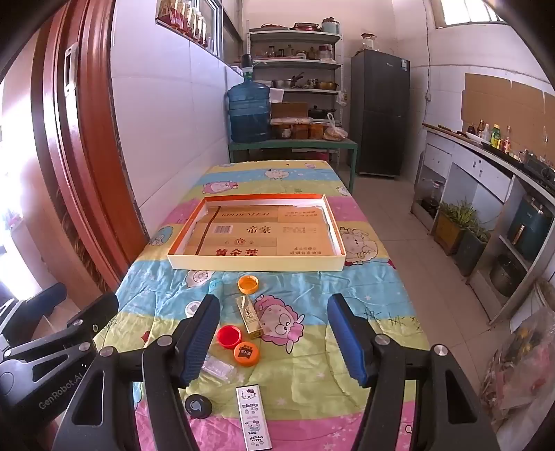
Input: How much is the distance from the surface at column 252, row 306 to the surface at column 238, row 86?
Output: I'd say 1277 mm.
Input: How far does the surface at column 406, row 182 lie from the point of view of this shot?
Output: It's about 2120 mm away.
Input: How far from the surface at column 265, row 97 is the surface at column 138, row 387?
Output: Around 1395 mm, point to point.
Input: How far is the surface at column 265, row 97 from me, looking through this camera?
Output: Maybe 1077 mm.
